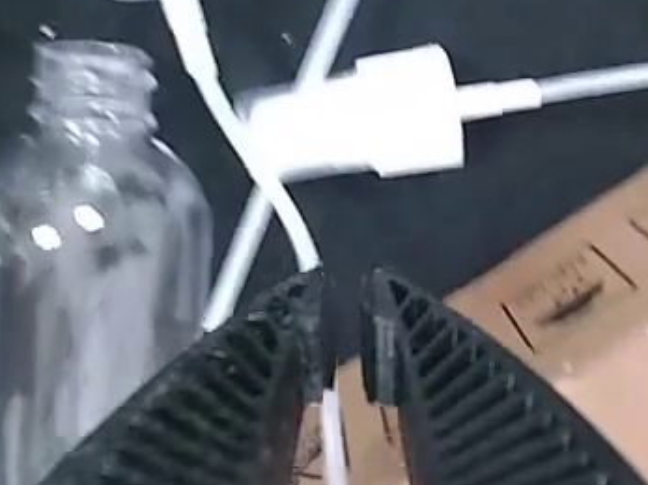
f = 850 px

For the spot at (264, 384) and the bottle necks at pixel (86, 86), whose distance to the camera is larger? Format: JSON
{"value": "bottle necks at pixel (86, 86)"}
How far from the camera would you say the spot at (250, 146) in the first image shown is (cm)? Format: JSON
{"value_cm": 16.3}
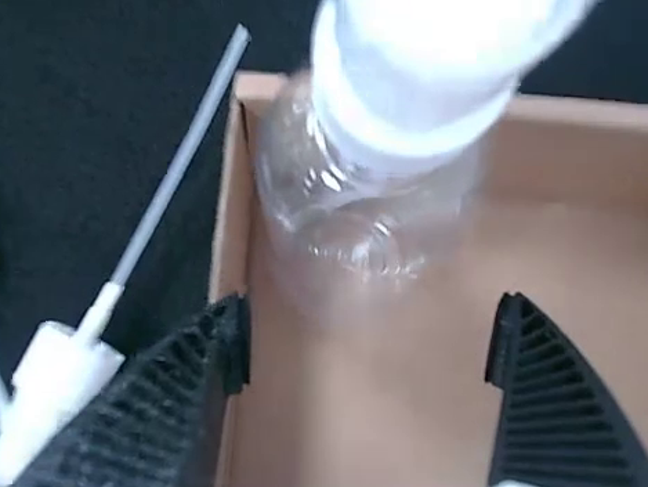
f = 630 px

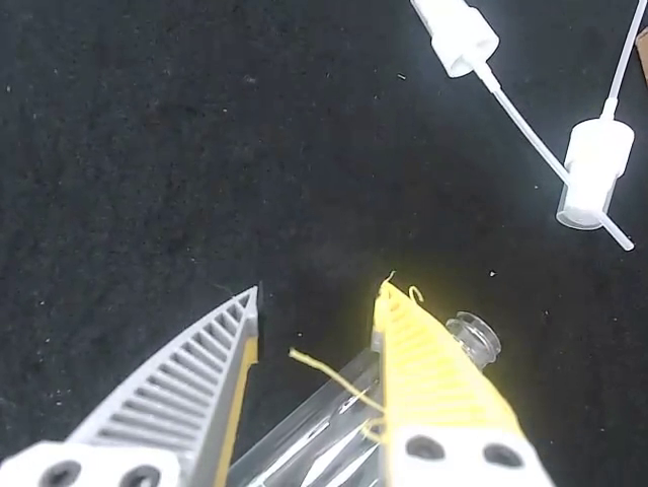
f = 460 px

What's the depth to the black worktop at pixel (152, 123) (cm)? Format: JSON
{"value_cm": 18.7}
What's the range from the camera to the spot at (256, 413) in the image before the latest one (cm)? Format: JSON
{"value_cm": 18.1}
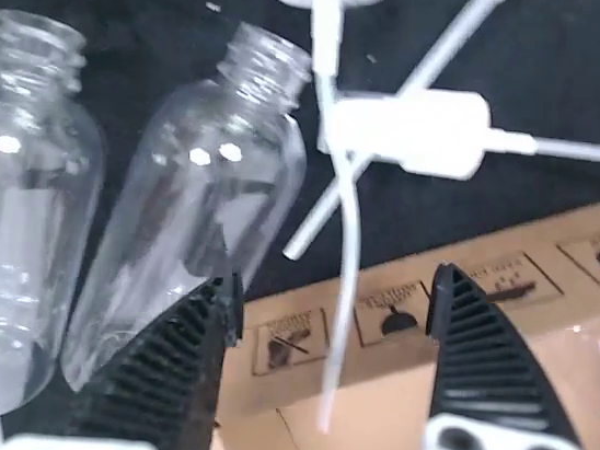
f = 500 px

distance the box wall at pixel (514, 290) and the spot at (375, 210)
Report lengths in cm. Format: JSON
{"value_cm": 4.7}
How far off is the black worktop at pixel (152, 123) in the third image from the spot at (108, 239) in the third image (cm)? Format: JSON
{"value_cm": 5.0}
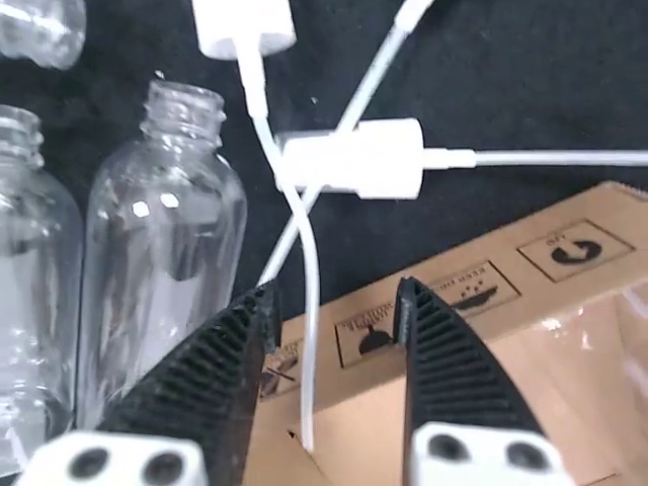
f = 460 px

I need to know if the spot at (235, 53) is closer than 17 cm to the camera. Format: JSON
{"value": true}
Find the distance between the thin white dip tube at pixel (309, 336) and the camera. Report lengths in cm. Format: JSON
{"value_cm": 15.1}
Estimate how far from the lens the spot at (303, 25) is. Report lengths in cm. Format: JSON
{"value_cm": 13.2}
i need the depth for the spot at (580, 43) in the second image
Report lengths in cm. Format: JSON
{"value_cm": 21.2}
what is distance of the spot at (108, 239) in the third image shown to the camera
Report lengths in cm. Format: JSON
{"value_cm": 17.2}
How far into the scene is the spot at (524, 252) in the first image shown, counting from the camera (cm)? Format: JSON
{"value_cm": 18.8}
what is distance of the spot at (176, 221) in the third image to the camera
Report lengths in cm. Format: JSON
{"value_cm": 17.6}
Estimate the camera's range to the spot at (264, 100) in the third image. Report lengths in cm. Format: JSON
{"value_cm": 19.5}
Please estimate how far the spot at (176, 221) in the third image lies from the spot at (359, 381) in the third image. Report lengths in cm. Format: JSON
{"value_cm": 9.0}
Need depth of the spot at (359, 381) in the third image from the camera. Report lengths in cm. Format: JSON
{"value_cm": 15.7}
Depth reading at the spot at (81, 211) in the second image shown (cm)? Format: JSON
{"value_cm": 19.2}
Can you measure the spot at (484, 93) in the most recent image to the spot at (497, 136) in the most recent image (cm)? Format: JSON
{"value_cm": 1.5}
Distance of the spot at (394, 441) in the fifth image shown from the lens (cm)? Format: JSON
{"value_cm": 19.9}
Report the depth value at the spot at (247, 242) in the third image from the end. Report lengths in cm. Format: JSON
{"value_cm": 17.7}
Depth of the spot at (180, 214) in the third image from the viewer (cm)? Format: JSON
{"value_cm": 17.7}
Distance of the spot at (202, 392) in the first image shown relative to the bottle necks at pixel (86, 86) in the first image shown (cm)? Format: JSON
{"value_cm": 7.1}
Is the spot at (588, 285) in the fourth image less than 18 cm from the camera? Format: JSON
{"value": true}
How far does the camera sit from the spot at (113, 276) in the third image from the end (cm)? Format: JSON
{"value_cm": 16.8}
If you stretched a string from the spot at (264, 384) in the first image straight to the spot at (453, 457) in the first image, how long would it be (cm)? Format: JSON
{"value_cm": 2.6}
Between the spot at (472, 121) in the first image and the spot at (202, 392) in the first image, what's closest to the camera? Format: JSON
{"value": "spot at (202, 392) in the first image"}
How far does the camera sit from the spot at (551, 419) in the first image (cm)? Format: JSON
{"value_cm": 9.9}
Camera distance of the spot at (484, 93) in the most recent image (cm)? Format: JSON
{"value_cm": 14.4}
